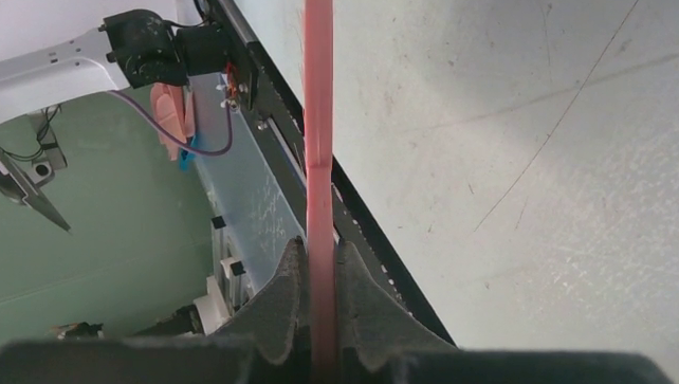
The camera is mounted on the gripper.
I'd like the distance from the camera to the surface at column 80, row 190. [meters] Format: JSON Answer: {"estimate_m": 1.841}
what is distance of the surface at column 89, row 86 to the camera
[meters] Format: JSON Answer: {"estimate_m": 0.548}
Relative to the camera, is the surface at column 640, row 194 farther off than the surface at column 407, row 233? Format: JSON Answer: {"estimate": false}
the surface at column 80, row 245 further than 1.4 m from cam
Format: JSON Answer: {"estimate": true}
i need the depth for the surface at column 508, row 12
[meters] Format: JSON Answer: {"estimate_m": 0.225}
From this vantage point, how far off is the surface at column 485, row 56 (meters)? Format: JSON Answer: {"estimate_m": 0.244}
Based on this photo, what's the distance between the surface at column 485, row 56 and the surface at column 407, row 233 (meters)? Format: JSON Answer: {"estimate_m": 0.155}
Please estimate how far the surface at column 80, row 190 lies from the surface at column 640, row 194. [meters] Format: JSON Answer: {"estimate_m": 2.033}
